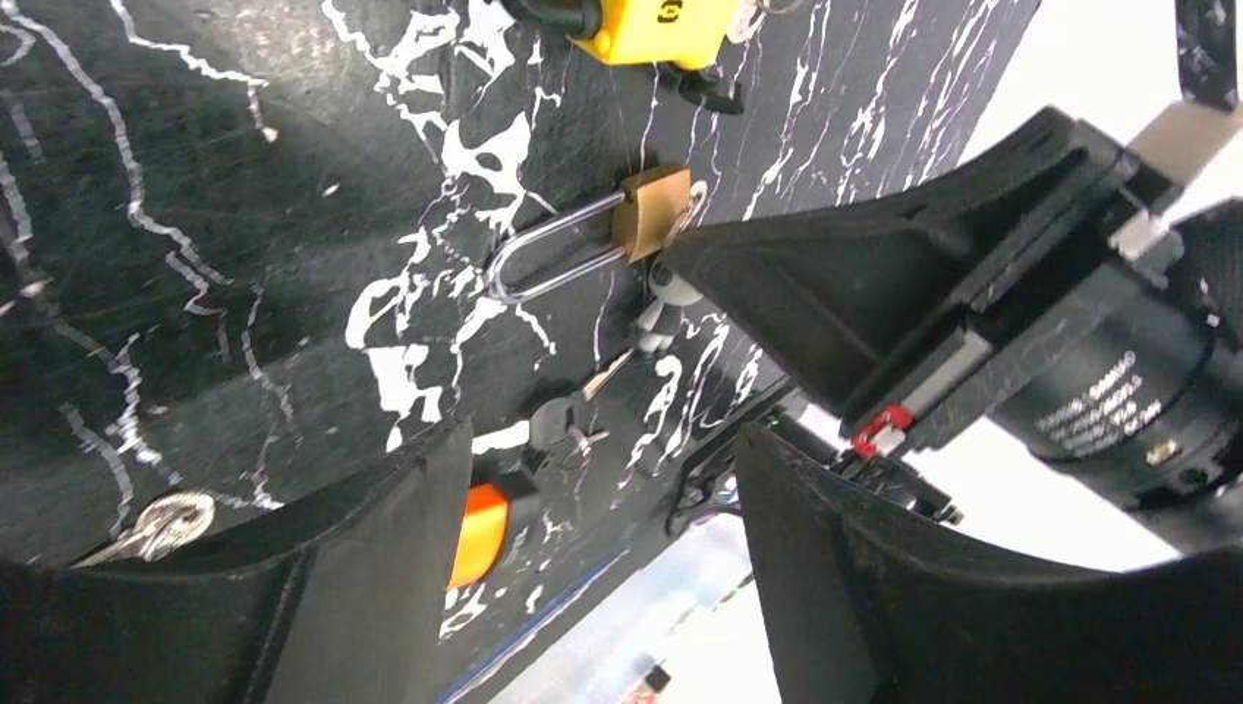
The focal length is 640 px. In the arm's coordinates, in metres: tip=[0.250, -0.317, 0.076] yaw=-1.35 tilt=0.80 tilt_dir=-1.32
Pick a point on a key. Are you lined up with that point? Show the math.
Key: at (175, 519)
Where the gripper would land, going straight down: (437, 299)
Offset right in the image ≈ -0.082 m
Offset up in the image ≈ -0.015 m
Image right, in the arm's axes = (cos(yaw), sin(yaw)) = (cos(-1.35), sin(-1.35)) = (0.219, -0.976)
Image up, in the arm's axes = (-sin(yaw), cos(yaw)) = (0.976, 0.219)
Move = offset right × image right + offset up × image up = -0.082 × (0.219, -0.976) + (-0.015) × (0.976, 0.219) = (-0.033, 0.077) m
Goal = tip + move = (0.250, -0.317) + (-0.033, 0.077) = (0.217, -0.240) m
Length of the move = √((-0.033)² + 0.077²) = 0.084 m
Lined up (within 0.02 m)? 0.084 ≥ 0.02, so no
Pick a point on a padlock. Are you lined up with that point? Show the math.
Padlock: at (650, 204)
Where the gripper would land, going straight down: (437, 299)
Offset right in the image ≈ 0.077 m
Offset up in the image ≈ -0.001 m
Image right, in the arm's axes = (cos(yaw), sin(yaw)) = (cos(-1.35), sin(-1.35)) = (0.219, -0.976)
Image up, in the arm's axes = (-sin(yaw), cos(yaw)) = (0.976, 0.219)
Move = offset right × image right + offset up × image up = 0.077 × (0.219, -0.976) + (-0.001) × (0.976, 0.219) = (0.016, -0.075) m
Goal = tip + move = (0.250, -0.317) + (0.016, -0.075) = (0.266, -0.392) m
Length of the move = √(0.016² + (-0.075)²) = 0.077 m
Lined up (within 0.02 m)? 0.077 ≥ 0.02, so no
